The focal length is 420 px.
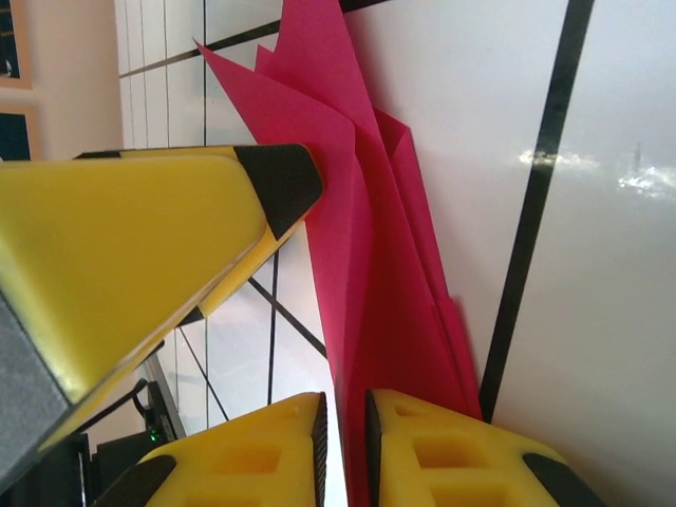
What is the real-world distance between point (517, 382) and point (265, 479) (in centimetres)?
4.6

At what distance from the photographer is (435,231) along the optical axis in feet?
0.291

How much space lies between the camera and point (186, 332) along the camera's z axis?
0.321 meters

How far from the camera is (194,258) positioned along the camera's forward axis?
66 mm

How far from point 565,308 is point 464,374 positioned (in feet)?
0.085

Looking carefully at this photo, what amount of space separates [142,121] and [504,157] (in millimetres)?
420

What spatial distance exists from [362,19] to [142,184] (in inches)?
2.84

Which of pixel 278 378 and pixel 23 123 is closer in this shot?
pixel 278 378

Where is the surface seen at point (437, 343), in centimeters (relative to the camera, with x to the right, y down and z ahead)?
(2.1, 1.8, 8.6)

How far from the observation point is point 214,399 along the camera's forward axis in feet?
0.875

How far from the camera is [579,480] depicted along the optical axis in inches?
2.21

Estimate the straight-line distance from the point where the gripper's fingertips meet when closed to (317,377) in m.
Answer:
0.050

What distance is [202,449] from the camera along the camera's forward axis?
65mm

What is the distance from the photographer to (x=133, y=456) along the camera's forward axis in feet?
1.304

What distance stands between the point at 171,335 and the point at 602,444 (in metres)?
0.372

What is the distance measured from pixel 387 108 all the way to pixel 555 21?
41mm

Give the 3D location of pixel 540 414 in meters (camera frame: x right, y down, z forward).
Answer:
(0.035, 0.027, 0.072)

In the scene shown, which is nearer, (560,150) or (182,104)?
(560,150)

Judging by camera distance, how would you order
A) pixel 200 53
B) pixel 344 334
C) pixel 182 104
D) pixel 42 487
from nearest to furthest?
pixel 344 334, pixel 200 53, pixel 182 104, pixel 42 487

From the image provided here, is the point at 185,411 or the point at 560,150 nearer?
the point at 560,150

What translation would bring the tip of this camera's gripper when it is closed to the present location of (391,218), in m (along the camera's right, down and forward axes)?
(0.010, -0.043, 0.001)

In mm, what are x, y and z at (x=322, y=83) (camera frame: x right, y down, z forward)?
(-4, -47, 111)

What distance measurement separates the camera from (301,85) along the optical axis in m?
0.122

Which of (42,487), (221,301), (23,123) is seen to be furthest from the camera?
(23,123)

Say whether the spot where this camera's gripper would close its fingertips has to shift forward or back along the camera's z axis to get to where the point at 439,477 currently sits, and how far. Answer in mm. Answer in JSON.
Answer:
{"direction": "back", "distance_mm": 35}

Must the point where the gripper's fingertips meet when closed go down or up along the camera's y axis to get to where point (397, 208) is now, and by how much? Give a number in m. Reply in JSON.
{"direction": "up", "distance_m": 0.045}

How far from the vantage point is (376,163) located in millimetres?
96
